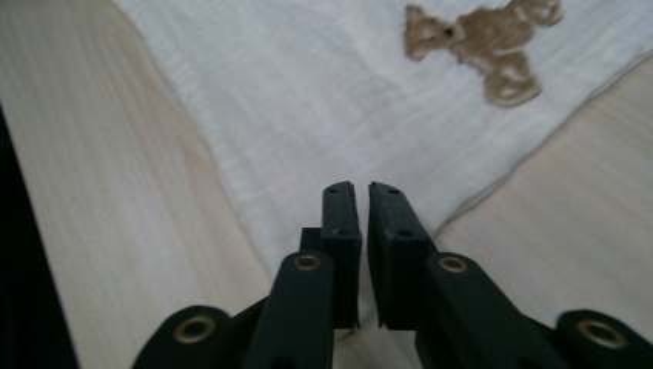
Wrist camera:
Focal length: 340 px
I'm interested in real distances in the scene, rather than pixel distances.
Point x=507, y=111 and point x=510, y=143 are 0.017 m apart.
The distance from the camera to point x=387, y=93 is 0.154 m.
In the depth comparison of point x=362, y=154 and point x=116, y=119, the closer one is point x=362, y=154.
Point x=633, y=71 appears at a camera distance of 0.146 m.
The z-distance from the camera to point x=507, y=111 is 0.143 m.
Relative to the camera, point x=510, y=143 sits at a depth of 0.136 m.
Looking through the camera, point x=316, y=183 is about 0.137 m away.
